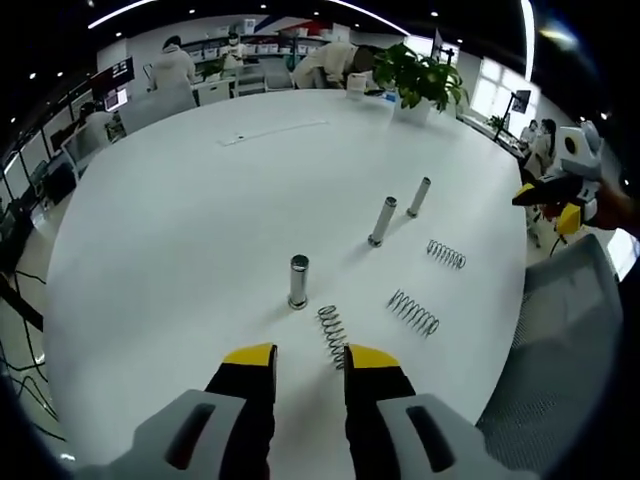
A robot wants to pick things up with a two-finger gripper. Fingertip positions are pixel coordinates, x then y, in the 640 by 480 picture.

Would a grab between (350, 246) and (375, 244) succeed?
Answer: No

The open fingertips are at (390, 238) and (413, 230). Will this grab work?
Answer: No

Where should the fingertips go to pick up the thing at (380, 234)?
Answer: [[378, 213], [387, 235]]

